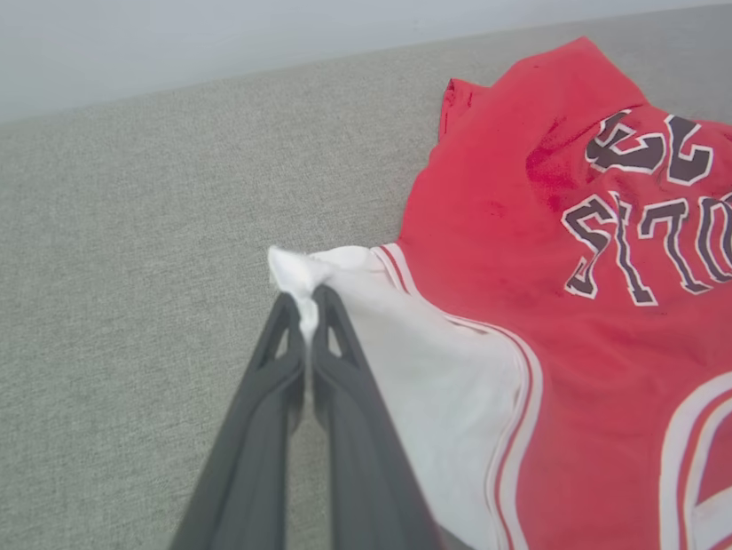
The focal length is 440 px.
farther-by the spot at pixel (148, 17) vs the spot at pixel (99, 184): 0.157 m
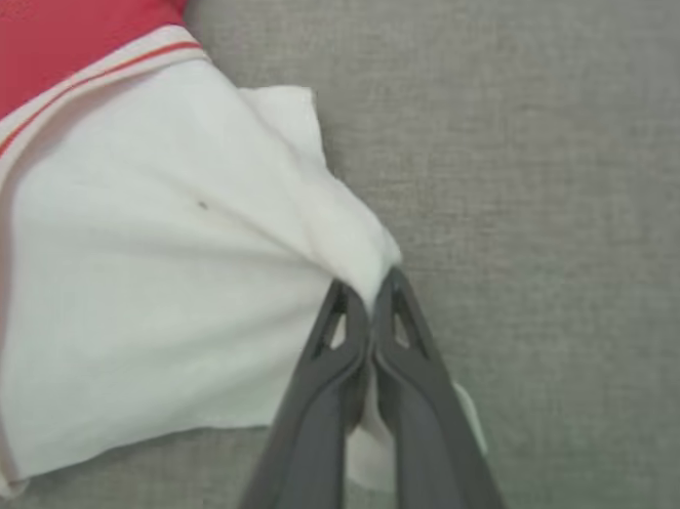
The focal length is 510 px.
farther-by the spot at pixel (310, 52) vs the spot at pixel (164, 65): 0.035 m
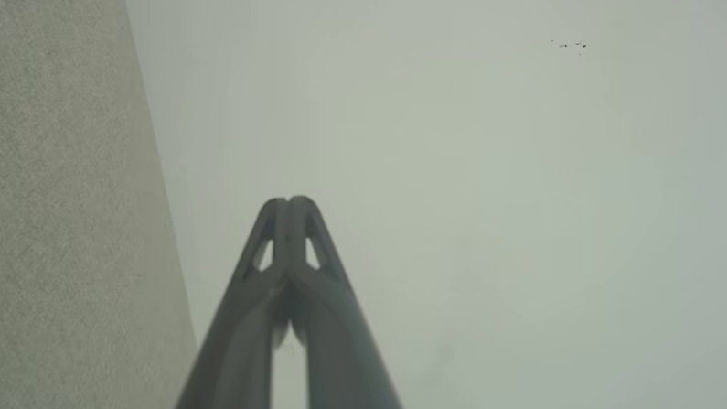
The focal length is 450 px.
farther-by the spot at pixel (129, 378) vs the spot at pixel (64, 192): 0.092 m
